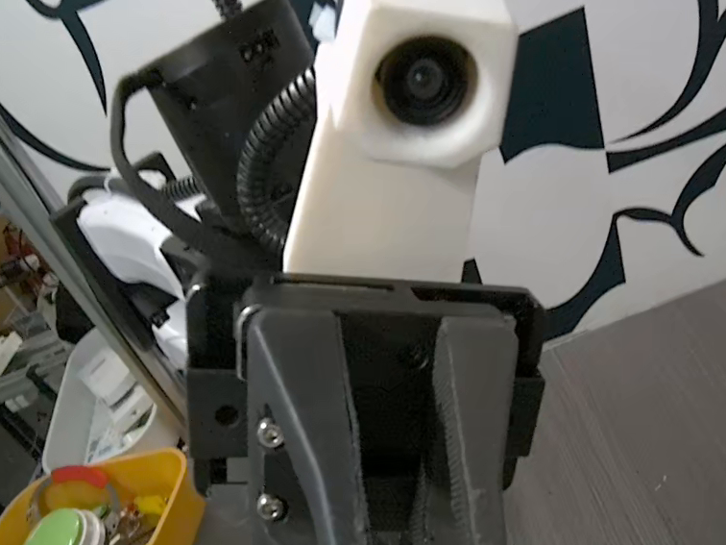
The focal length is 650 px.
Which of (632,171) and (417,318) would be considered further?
(632,171)

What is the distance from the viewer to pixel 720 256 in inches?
29.50

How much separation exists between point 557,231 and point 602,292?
0.338ft

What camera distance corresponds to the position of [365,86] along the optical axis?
13.9 centimetres

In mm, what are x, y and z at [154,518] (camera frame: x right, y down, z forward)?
(-230, 258, 714)

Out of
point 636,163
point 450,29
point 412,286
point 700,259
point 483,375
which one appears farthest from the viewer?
point 700,259

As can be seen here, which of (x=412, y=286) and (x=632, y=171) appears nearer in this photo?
(x=412, y=286)

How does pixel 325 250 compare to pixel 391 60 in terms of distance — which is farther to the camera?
pixel 325 250

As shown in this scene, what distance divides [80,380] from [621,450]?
0.697 metres

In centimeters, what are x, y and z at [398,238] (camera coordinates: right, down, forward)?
(1.0, -0.8, 18.0)

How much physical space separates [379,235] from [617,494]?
1.457 feet

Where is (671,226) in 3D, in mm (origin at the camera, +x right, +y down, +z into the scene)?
(358, -48, 732)

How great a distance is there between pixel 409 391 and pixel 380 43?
0.272ft

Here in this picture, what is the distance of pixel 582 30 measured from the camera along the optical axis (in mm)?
639

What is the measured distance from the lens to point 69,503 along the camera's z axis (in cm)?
75.1

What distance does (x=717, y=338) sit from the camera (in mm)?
616

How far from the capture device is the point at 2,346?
1.237 metres

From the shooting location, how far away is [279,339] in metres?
0.153

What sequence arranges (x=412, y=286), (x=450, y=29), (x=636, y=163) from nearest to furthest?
(x=450, y=29) → (x=412, y=286) → (x=636, y=163)

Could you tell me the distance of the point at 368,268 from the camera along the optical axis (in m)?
0.187

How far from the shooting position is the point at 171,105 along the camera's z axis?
8.94 inches

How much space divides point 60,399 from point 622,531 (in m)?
0.714

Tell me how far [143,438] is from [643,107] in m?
0.649
